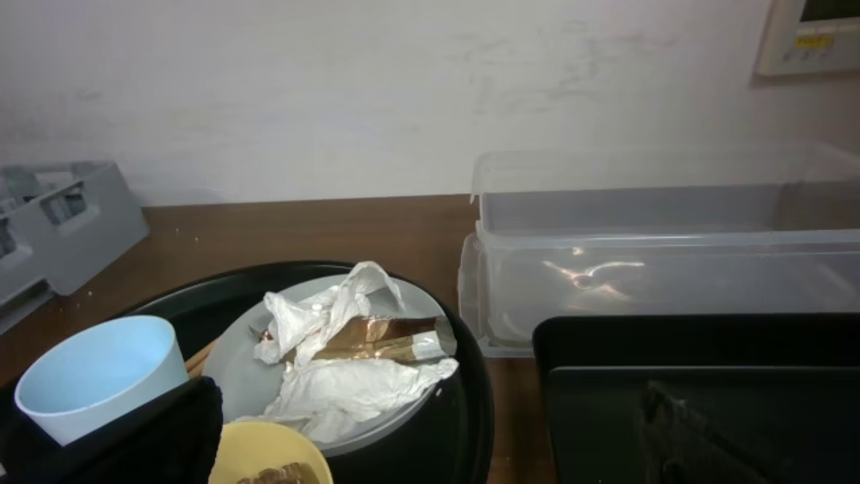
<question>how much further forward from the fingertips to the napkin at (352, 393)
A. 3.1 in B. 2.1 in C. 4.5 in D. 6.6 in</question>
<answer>D</answer>
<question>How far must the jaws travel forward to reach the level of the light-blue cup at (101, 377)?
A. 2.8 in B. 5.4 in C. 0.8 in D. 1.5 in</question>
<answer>B</answer>
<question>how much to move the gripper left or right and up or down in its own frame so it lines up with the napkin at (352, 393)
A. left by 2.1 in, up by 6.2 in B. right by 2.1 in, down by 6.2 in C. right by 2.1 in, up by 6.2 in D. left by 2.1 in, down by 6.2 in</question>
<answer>D</answer>
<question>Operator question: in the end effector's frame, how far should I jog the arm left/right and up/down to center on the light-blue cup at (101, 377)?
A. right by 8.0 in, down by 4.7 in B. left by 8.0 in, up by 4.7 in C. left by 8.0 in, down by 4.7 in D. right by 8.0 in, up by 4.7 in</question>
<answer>C</answer>
